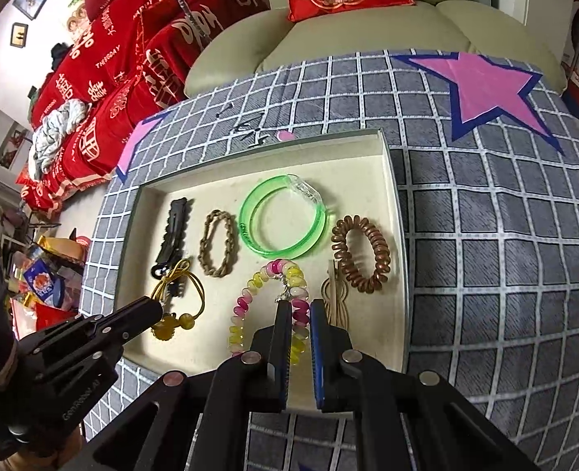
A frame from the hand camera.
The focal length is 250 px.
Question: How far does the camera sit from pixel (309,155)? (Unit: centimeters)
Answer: 22.3

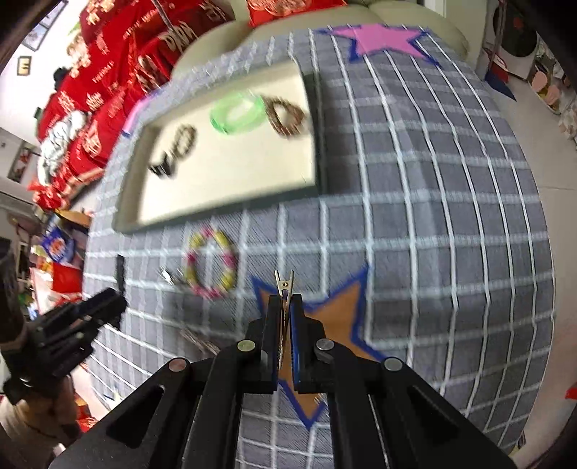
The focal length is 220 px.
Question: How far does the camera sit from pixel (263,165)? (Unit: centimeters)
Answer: 22.6

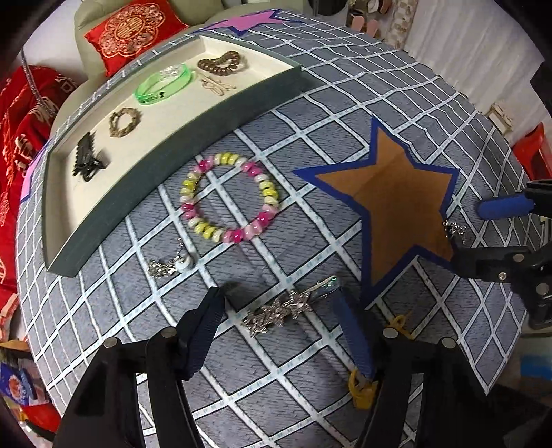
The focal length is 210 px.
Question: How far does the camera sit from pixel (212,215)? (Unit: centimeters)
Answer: 14.0

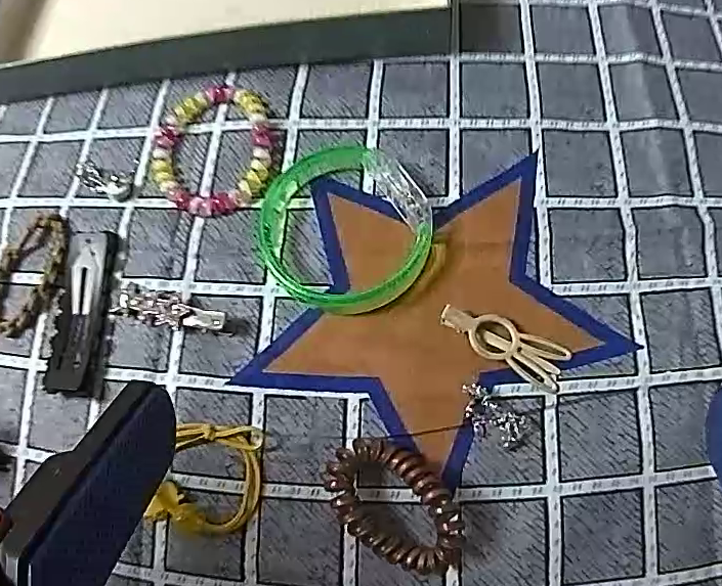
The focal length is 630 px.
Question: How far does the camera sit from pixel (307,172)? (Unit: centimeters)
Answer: 29.0

